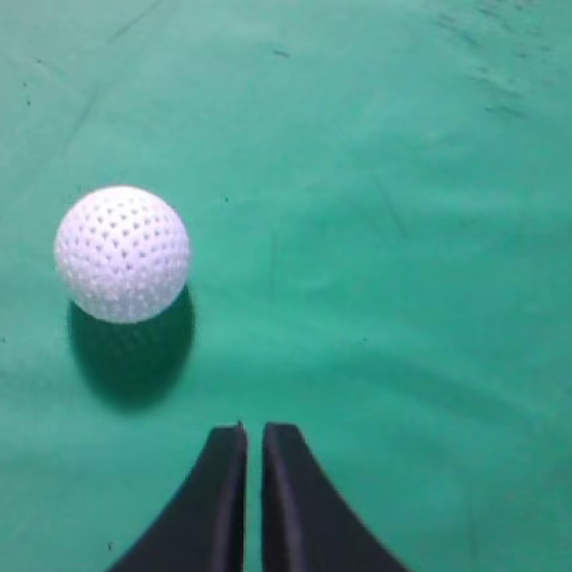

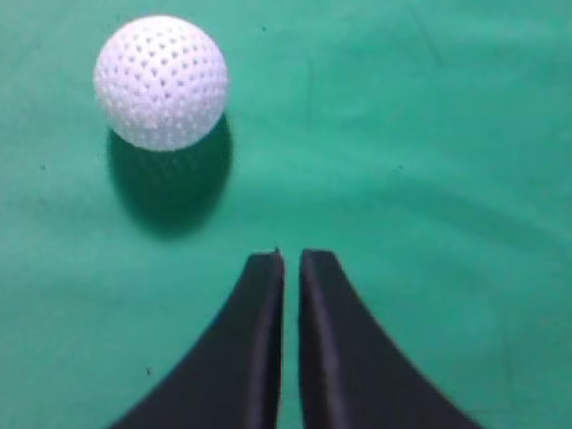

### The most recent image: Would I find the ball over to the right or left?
left

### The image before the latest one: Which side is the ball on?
left

